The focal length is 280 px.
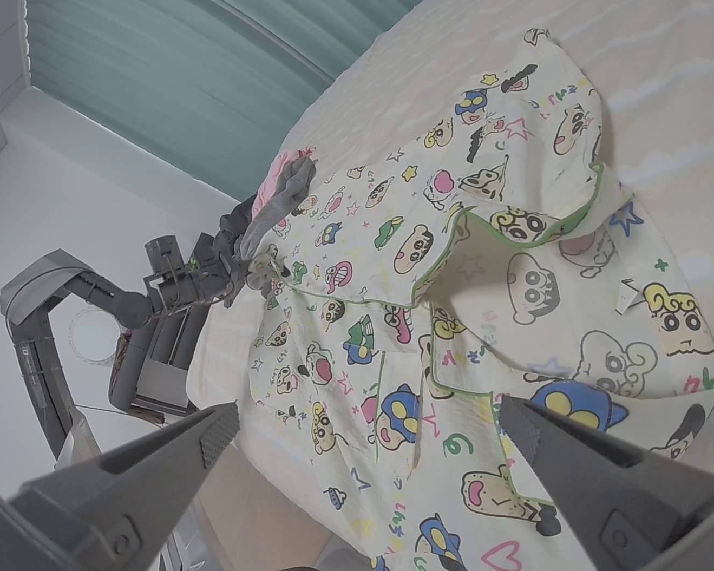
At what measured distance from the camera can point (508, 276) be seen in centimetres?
19.0

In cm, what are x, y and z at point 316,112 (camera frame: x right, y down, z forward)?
(-18.2, -75.4, 109.3)

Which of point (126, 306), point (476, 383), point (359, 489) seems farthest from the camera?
point (126, 306)

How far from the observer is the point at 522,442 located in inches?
3.03

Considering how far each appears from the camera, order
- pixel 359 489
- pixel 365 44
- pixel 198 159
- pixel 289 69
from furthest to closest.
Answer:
pixel 198 159 > pixel 289 69 > pixel 365 44 > pixel 359 489

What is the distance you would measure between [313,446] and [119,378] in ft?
8.002

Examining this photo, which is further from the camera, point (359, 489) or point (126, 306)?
point (126, 306)

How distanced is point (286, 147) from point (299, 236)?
101.5cm

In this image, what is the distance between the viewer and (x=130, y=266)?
85.14 inches

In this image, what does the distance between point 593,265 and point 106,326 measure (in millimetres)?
2961

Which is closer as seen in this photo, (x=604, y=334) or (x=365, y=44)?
(x=604, y=334)

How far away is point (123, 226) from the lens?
2.137 metres

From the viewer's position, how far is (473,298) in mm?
204

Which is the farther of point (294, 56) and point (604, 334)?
point (294, 56)

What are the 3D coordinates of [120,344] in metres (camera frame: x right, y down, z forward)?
(-1.902, 0.503, 1.839)

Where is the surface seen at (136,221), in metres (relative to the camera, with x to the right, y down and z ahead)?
(-2.117, -0.581, 2.215)

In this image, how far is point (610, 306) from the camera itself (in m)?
0.123

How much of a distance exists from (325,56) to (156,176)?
187.4 centimetres

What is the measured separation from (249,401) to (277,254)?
26.5 centimetres

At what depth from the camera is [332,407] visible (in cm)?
25.7

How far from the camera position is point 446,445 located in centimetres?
16.4

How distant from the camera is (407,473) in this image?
0.594 ft

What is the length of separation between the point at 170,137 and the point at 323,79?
4.797ft
